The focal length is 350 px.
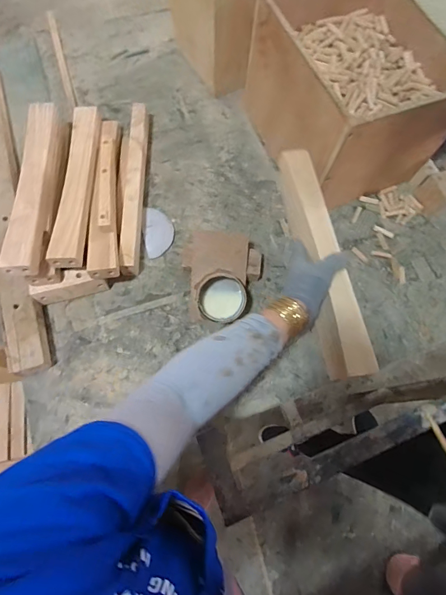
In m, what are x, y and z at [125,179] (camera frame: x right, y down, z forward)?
(-0.190, -0.231, 0.685)

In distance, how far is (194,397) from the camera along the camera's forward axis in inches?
14.28

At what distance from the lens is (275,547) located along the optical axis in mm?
1259

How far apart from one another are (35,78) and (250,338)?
84.3 cm

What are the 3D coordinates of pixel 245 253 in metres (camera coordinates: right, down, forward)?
(0.041, -0.079, 0.630)

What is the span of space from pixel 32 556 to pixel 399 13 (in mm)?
934

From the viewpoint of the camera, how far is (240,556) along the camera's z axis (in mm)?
1224

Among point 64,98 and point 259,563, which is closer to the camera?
point 64,98

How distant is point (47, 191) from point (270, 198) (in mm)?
427

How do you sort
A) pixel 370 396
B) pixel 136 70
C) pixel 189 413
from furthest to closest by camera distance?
pixel 370 396, pixel 136 70, pixel 189 413

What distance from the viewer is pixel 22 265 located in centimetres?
52.6

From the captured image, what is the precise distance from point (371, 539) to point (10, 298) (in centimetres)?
138.2

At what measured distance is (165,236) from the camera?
0.695 meters

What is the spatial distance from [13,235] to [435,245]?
78.2 centimetres

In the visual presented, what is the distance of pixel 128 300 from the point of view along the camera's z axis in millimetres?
649

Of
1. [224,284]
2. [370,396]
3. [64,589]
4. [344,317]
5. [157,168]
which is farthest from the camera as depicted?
[370,396]

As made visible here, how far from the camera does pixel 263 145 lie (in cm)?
79.2

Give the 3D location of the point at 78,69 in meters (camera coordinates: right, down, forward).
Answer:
(-0.349, -0.549, 0.844)

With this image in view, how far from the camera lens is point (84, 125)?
698mm

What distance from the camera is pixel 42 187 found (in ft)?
1.957

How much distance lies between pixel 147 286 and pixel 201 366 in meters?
0.322

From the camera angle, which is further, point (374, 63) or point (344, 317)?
point (374, 63)

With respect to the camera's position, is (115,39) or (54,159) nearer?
(54,159)
